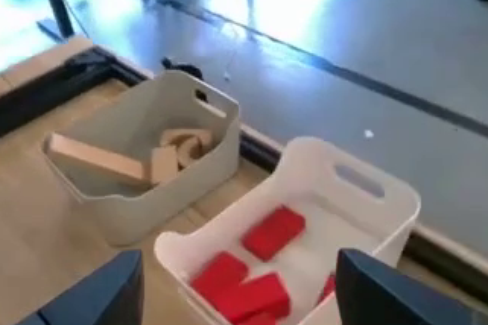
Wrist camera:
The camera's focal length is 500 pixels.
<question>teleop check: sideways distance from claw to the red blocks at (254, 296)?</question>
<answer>Right 35 mm.</answer>
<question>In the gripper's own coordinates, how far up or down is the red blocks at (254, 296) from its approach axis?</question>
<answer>Down 182 mm.</answer>
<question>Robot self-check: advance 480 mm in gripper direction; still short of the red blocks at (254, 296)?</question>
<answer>Nope.</answer>
